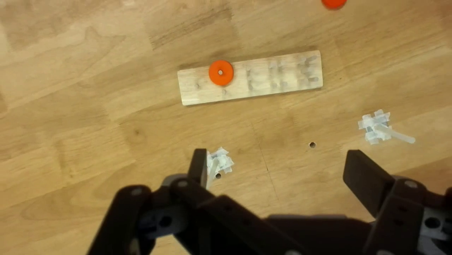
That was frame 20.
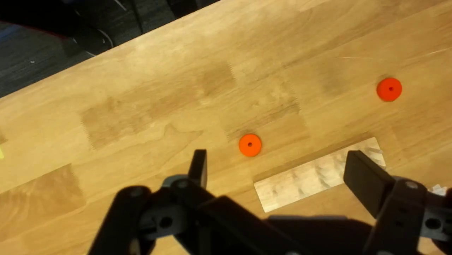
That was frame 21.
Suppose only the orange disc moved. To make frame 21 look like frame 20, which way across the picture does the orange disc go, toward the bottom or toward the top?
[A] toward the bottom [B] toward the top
[B]
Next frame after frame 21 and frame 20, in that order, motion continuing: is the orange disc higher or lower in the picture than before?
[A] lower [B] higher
[B]
